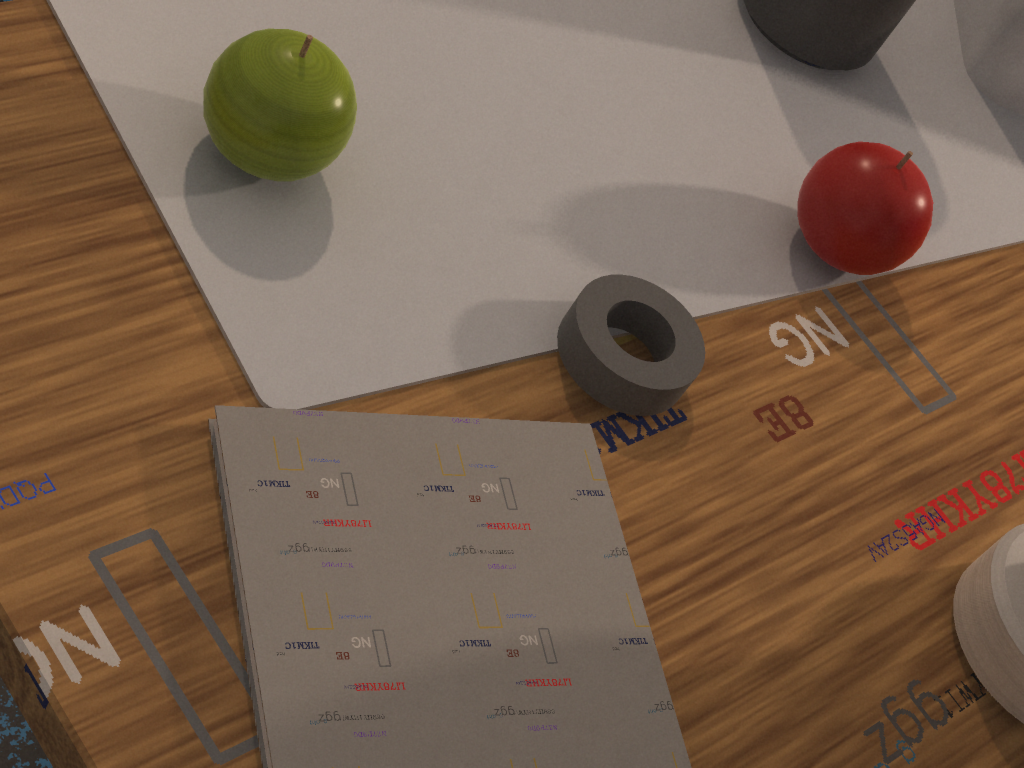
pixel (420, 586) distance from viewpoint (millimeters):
644
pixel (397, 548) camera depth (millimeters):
649
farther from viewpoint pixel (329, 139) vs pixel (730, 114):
pixel (730, 114)
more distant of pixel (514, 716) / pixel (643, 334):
pixel (643, 334)
